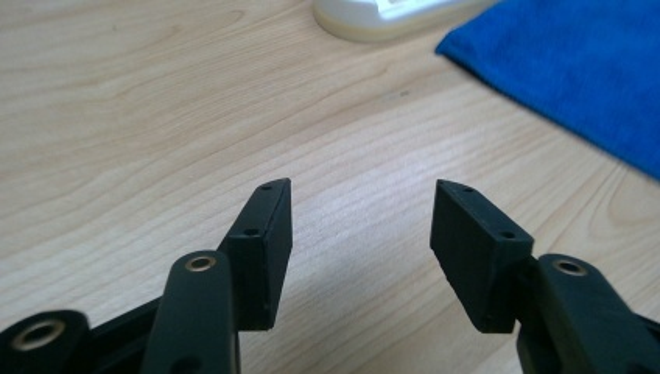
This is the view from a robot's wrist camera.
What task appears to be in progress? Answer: Possibly approaching items on a table with an open, empty gripper; the exact task is unclear.
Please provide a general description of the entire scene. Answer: Two black gripper fingers extend into view from the bottom of the photo, with an open gap between them. Beyond them, a blue cloth lies at the upper right, and part of a pale object with a rounded edge is visible at the top. Everything is set against a light wood-grain surface.
I'd like to know how much farther the spot at x=562, y=186 is than the spot at x=181, y=287 from where the camera is. Answer in a sentence. Answer: The depth of the spot at x=562, y=186 minus the depth of the spot at x=181, y=287 comes out to 113 mm.
As seen in the photo, which lies farther from the camera: the spot at x=598, y=59 or the spot at x=450, y=130? Answer in a sentence. Answer: Between the spot at x=598, y=59 and the spot at x=450, y=130, the one lying at greater depth is the spot at x=598, y=59.
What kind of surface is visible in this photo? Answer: The surface is a light-coloured tabletop with a wood-grain pattern.
dist the spot at x=562, y=186 to the towel at x=578, y=70? Answer in a sentence. Answer: Going straight from the spot at x=562, y=186 to the towel at x=578, y=70 covers 105 mm.
